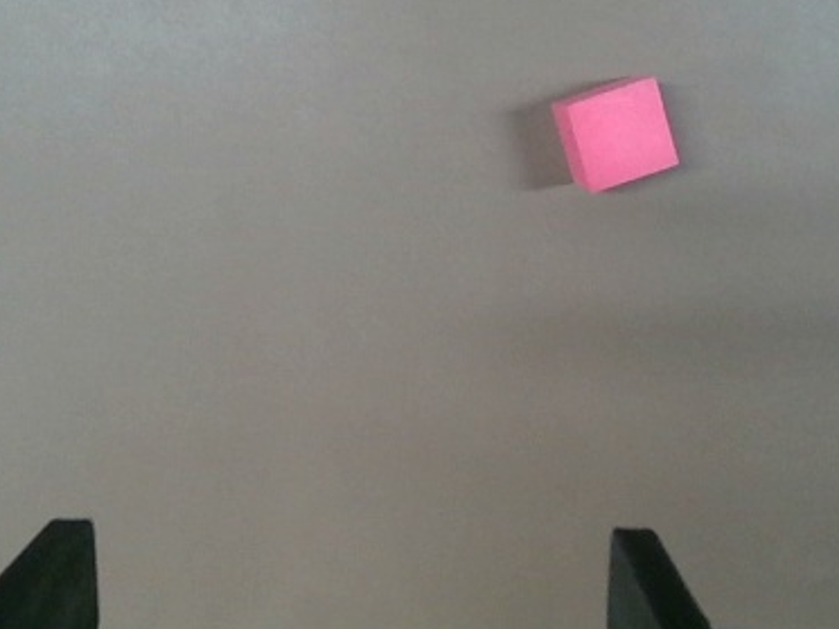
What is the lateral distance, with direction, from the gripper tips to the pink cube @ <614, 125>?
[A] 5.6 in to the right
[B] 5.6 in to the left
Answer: [A]
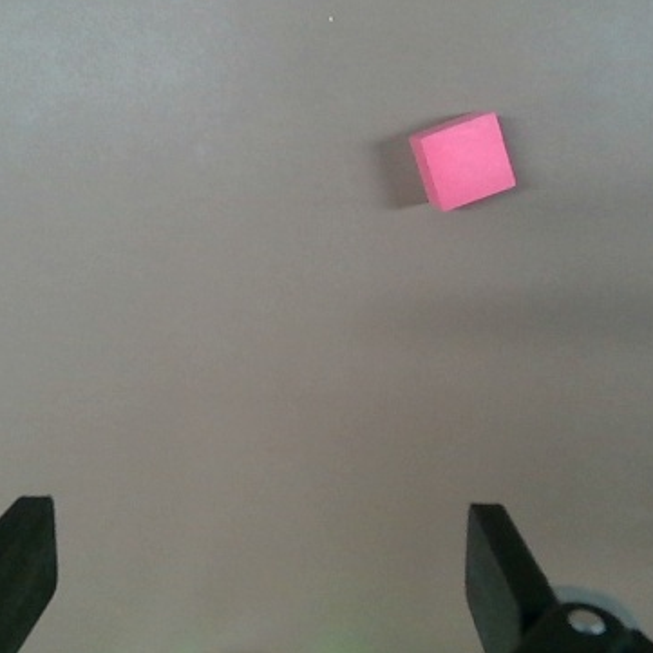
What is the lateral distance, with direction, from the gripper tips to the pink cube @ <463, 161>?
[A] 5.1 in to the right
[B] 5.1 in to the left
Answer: [A]
